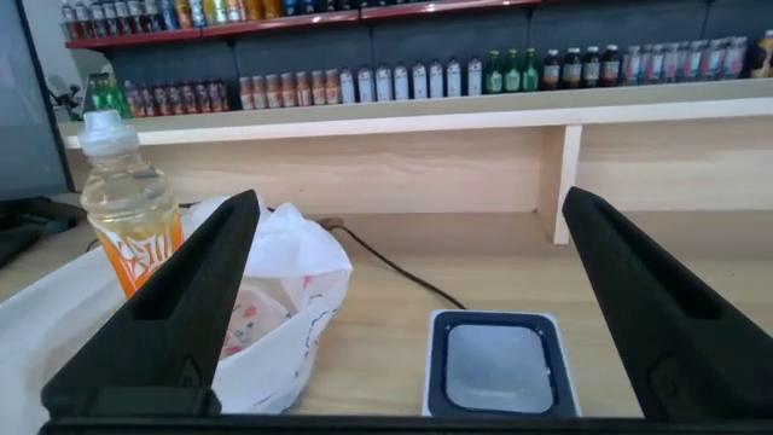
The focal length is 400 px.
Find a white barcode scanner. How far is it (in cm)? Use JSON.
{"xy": [501, 361], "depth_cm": 27.2}
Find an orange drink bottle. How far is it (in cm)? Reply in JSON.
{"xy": [127, 207], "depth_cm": 32.1}
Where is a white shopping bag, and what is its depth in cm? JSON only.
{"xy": [284, 284], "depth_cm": 40.0}
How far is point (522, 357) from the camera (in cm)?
27.3
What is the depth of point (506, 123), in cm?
46.6
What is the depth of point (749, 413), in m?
0.062
